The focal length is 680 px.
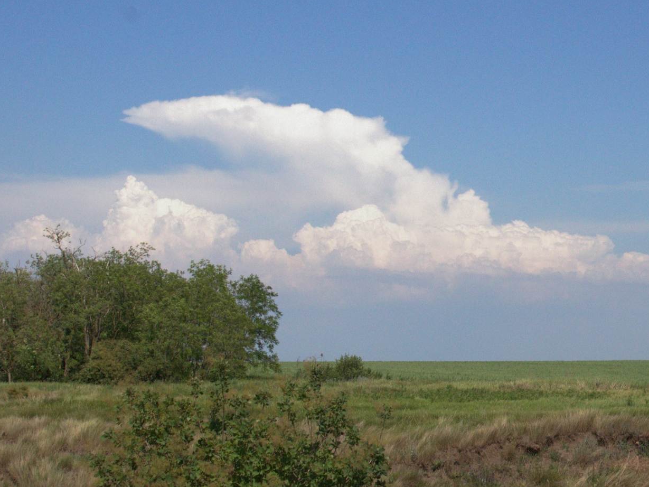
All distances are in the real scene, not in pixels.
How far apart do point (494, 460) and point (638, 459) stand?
3.42 metres

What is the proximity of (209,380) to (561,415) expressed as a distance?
1408cm

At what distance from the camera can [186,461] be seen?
7.14m

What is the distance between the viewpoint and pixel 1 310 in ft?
185

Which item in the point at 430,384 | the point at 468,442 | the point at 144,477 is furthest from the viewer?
the point at 430,384

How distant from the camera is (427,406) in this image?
26.2 meters

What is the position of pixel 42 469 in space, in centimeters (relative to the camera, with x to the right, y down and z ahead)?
(-676, 542, 1615)

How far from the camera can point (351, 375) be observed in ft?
184

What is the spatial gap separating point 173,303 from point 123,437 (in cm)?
4729

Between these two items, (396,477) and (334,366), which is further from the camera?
(334,366)

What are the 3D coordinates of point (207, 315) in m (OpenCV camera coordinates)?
(-10.08, 6.22, 58.44)

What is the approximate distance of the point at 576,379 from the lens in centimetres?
4536

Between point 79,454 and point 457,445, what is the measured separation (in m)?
9.70

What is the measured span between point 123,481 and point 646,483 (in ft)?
33.1

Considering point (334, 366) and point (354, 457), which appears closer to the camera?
point (354, 457)

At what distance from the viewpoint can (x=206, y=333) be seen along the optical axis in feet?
178

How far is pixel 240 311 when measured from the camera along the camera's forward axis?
195ft

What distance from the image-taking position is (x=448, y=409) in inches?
970

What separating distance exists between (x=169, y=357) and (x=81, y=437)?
35729 mm

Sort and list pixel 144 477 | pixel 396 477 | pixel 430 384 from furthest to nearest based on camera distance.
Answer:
1. pixel 430 384
2. pixel 396 477
3. pixel 144 477

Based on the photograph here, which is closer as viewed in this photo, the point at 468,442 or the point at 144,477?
the point at 144,477

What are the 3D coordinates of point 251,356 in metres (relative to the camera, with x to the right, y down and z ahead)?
(-6.55, 10.19, 60.87)

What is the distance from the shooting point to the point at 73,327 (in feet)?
187
